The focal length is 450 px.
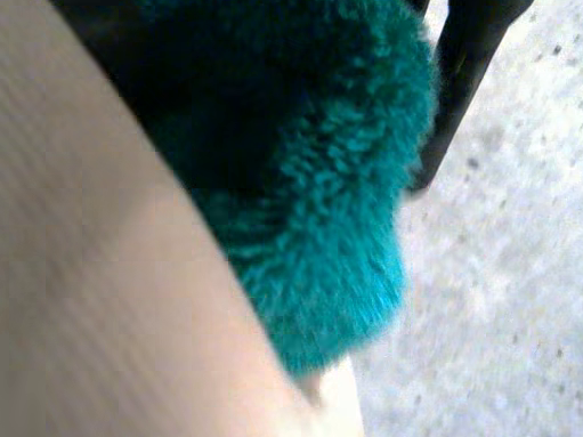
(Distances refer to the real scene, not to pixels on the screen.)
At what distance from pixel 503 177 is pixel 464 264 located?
100 millimetres

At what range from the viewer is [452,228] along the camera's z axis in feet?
1.60

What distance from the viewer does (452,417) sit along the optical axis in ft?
1.68

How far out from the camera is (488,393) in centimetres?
50.9

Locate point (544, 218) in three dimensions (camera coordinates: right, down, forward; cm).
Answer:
(26.7, 0.0, 49.1)

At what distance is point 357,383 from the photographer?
1.649 feet

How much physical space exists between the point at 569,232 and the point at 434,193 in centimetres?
15.0

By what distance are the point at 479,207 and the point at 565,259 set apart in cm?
10.8

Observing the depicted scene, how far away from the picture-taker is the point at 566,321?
50.3 centimetres

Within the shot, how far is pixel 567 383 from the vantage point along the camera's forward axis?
51.1 cm

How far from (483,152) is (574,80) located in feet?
0.39

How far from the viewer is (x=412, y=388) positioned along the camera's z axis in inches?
19.90

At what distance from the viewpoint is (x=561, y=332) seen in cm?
50.4

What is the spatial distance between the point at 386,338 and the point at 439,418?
0.357ft

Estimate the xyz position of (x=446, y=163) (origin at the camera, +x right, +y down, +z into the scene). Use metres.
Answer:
(0.162, -0.058, 0.481)

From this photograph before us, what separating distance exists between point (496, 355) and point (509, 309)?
0.170 feet

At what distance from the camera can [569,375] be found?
1.673ft

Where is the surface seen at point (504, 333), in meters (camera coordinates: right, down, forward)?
(0.229, 0.124, 0.503)
